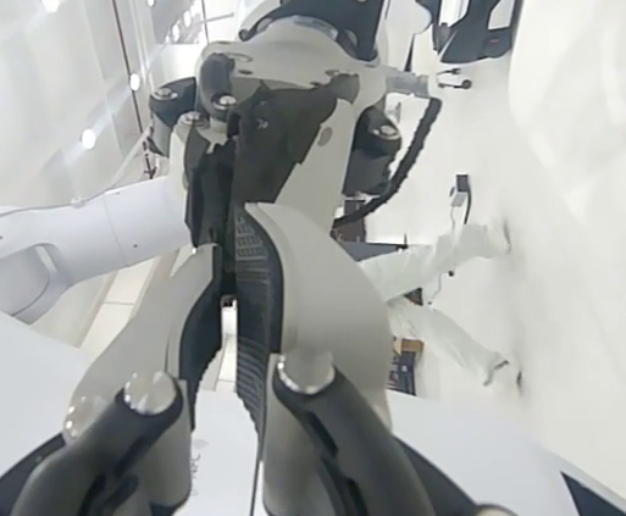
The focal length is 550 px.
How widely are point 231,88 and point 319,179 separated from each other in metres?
0.052

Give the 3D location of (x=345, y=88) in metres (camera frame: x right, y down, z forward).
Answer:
(0.009, -0.055, 0.178)

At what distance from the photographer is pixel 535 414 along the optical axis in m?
2.490

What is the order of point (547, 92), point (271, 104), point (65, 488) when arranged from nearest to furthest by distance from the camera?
point (65, 488) < point (271, 104) < point (547, 92)

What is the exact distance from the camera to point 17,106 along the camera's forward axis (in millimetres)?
5113

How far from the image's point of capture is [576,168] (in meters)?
0.436

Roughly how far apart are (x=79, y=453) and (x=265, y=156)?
0.087 meters

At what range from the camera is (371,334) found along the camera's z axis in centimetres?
9.8

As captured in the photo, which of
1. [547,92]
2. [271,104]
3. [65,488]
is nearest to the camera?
[65,488]

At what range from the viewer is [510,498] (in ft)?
1.163

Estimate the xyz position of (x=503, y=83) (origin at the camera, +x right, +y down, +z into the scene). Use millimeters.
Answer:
(967, -933, 3042)

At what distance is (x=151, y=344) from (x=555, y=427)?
244.5cm

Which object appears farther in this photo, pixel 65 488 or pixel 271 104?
pixel 271 104

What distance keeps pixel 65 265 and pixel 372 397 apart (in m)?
0.515

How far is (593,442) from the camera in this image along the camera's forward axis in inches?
77.72

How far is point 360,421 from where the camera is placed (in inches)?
3.19

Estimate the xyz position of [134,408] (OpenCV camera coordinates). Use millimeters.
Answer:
(-28, 23, 81)

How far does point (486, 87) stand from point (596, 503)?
3226 millimetres

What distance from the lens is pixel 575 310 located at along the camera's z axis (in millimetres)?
2165

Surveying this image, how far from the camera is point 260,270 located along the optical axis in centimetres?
10.9

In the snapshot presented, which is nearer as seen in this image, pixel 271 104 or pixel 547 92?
pixel 271 104

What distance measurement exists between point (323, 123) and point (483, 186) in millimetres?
3402
